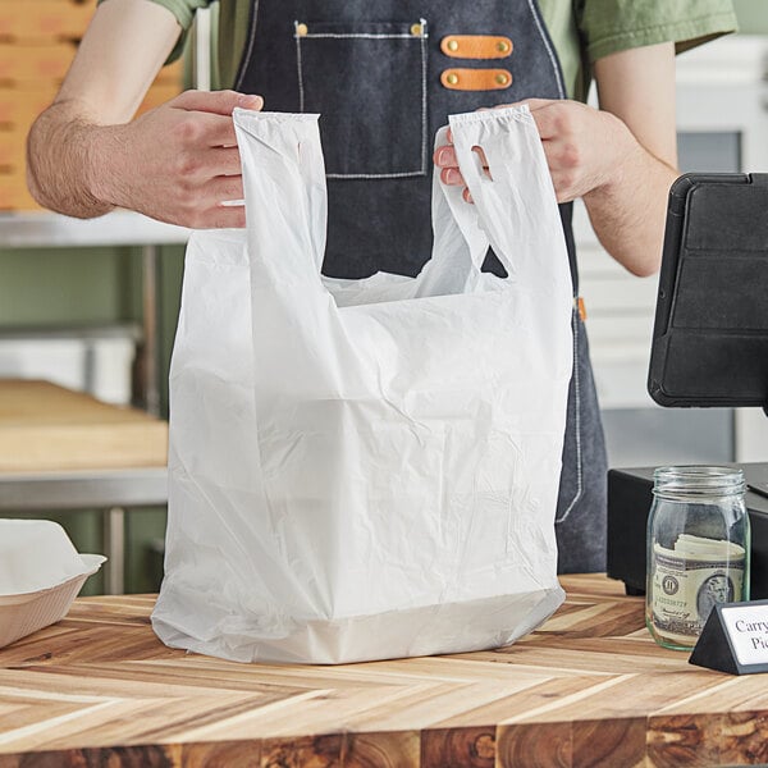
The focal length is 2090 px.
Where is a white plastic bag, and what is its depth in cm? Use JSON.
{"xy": [368, 419], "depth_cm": 183.2}
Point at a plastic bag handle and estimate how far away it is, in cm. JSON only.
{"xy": [283, 197], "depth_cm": 186.4}
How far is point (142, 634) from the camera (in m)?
2.036
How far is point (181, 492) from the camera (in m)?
1.958
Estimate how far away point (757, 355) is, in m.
2.059
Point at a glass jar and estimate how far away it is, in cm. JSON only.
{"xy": [694, 551], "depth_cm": 193.9}
